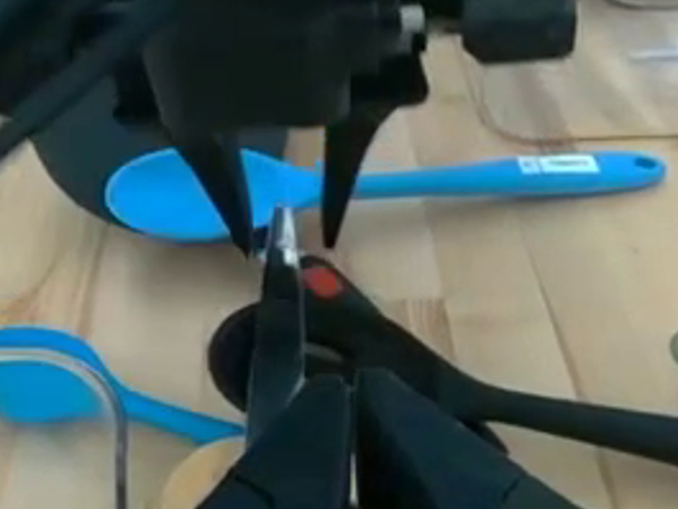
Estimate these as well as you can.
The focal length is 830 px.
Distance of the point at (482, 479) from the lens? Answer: 0.075 meters.
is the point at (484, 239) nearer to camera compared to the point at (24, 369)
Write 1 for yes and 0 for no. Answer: 0
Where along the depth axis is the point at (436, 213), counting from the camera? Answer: 0.414 meters.
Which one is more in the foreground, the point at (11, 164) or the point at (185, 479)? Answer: The point at (185, 479).
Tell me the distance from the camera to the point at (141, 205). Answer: 0.374 meters.
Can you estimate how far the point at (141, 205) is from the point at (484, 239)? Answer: 0.162 meters.
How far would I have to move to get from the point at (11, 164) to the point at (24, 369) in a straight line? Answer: 0.164 meters.
